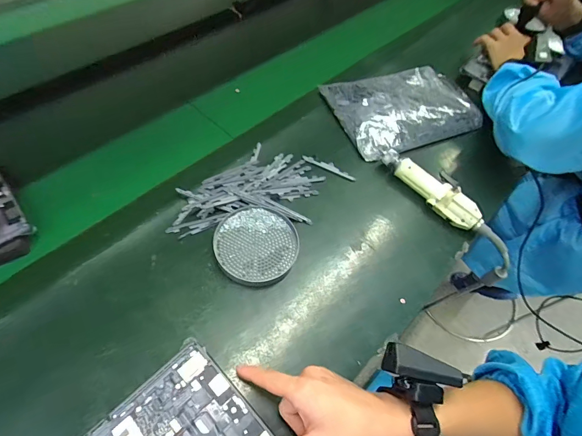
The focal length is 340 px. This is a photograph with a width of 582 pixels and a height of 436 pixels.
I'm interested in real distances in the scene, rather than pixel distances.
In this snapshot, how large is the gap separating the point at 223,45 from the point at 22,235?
2.111 feet

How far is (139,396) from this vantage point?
337mm

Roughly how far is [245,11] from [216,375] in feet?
2.70

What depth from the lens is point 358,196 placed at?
1.740 ft

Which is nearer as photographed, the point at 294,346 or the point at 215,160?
the point at 294,346

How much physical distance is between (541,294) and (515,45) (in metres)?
0.59

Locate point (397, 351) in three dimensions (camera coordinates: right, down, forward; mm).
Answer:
(103, 131, 331)

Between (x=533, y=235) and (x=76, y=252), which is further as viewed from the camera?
(x=533, y=235)

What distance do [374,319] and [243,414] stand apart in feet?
0.65

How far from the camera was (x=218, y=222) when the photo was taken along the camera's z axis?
472 millimetres

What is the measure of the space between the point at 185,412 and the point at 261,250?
209 millimetres

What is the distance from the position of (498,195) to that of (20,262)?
79.3 centimetres

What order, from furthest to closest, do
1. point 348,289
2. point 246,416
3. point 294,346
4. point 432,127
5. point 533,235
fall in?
point 533,235 > point 432,127 > point 348,289 > point 294,346 > point 246,416

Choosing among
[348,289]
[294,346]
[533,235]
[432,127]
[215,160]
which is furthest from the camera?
[533,235]

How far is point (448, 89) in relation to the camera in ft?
2.17

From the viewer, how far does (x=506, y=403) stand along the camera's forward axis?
35.0cm

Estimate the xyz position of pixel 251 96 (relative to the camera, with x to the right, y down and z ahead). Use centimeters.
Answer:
(-7.6, -23.0, 63.4)

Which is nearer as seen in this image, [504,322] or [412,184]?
[412,184]

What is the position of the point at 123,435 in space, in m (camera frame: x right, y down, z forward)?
(-0.162, 0.210, 0.318)

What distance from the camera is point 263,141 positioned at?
0.55 m

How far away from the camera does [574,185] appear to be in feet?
2.14

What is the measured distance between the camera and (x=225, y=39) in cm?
83.7

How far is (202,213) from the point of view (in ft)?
1.57
